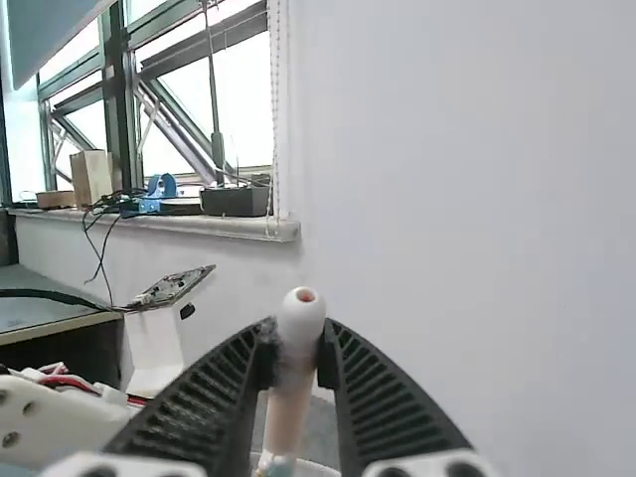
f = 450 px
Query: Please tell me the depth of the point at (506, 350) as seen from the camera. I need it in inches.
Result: 19.5 inches
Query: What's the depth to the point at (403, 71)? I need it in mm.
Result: 525 millimetres
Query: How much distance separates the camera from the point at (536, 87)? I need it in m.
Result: 0.430 metres
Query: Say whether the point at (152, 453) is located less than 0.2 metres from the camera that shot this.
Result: Yep
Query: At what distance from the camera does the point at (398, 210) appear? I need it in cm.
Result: 56.5 centimetres
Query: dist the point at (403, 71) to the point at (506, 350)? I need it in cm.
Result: 33.8 centimetres
